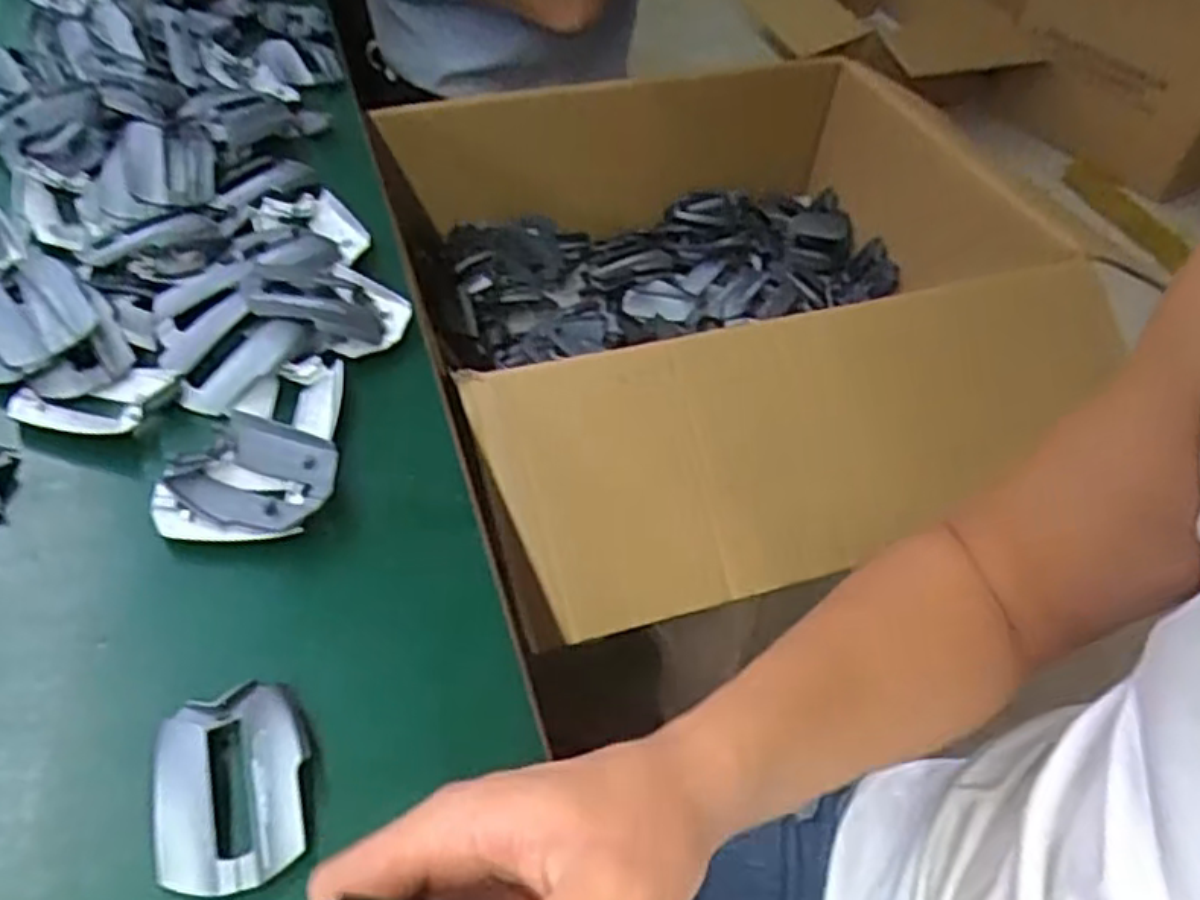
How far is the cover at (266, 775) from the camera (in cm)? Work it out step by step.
Endpoints: (232, 690), (232, 896)
Real span ≈ 7.9 cm
Apparent span = 896 − 690 = 206 px
Focal length ≈ 930 px
Distance = focal length × real span / apparent span = 930 × 7.9 / 206 = 35.7 cm
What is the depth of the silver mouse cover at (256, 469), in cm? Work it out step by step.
Endpoints: (153, 485), (336, 485)
Real span ≈ 9.0 cm
Apparent span = 336 − 153 = 183 px
Distance = focal length × real span / apparent span = 930 × 9.0 / 183 = 45.7 cm
